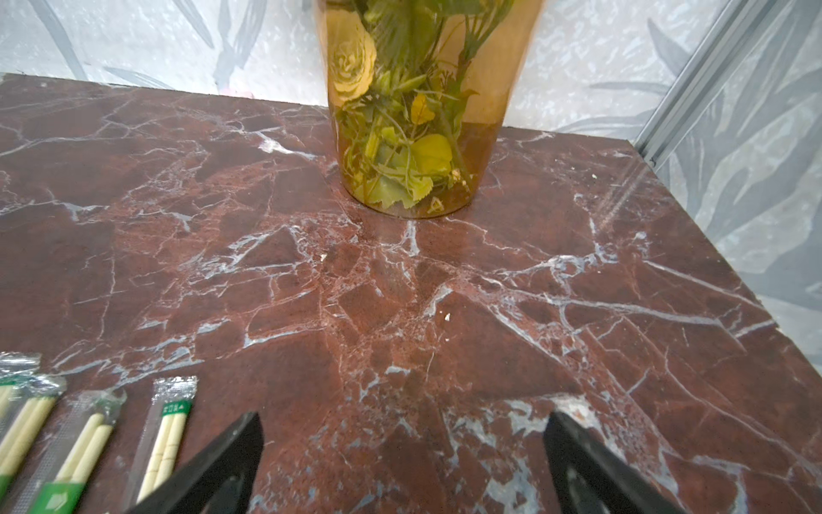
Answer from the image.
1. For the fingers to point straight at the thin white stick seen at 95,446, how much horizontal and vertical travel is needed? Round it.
15 cm left and 5 cm down.
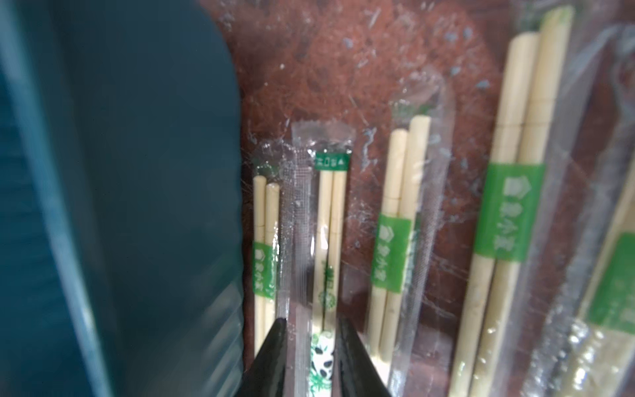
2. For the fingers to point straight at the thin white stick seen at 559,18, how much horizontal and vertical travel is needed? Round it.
6 cm right and 10 cm up.
